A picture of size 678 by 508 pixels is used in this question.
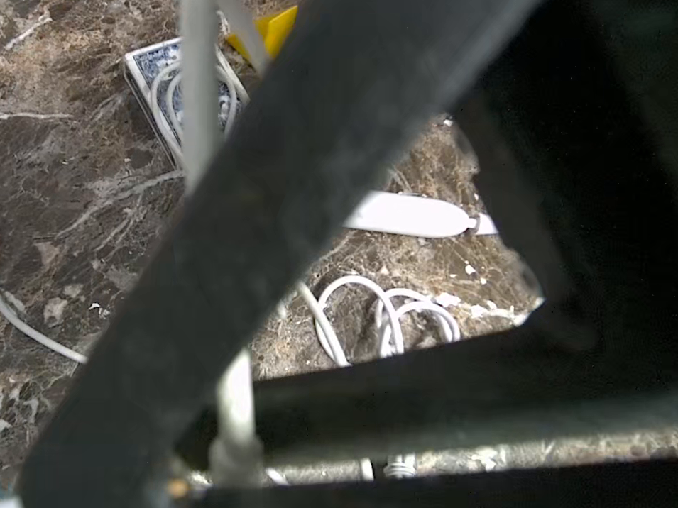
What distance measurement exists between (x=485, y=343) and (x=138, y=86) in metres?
0.31

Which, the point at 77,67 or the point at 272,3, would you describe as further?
the point at 272,3

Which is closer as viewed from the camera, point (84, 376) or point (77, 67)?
point (84, 376)

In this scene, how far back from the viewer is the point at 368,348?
29.6 centimetres

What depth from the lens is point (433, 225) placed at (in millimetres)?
331

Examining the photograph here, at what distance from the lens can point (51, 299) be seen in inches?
9.68

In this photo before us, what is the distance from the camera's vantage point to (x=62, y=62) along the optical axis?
1.042ft

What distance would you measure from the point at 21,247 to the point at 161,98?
0.13 meters

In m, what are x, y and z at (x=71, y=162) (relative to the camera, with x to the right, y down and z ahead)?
(-0.175, -0.058, 0.286)

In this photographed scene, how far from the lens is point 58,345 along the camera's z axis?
9.09 inches

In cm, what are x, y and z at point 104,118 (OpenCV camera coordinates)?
(-16.1, -8.8, 30.8)

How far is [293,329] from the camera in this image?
285 mm

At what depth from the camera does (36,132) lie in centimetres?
28.8

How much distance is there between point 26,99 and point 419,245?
0.930ft

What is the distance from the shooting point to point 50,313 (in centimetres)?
24.2

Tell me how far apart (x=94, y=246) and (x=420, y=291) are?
207 mm

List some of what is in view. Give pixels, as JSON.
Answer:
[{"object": "white charging cable", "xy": [233, 408]}]

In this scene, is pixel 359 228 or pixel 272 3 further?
pixel 272 3
